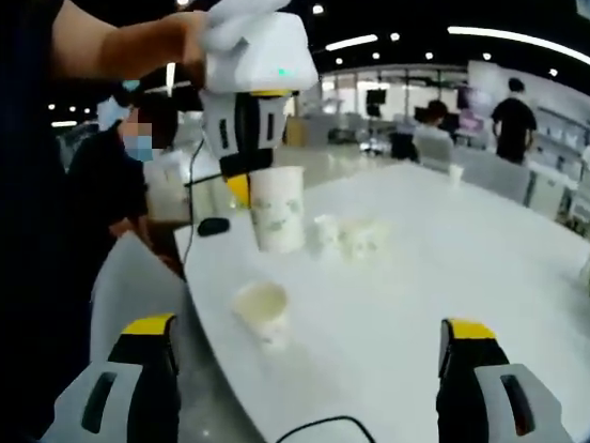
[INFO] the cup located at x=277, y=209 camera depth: 298 millimetres.
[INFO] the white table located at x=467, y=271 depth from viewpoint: 371 millimetres.
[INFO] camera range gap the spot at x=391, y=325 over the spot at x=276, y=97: 57 millimetres.
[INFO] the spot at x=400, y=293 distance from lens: 350 millimetres.
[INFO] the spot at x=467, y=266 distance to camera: 382 millimetres.
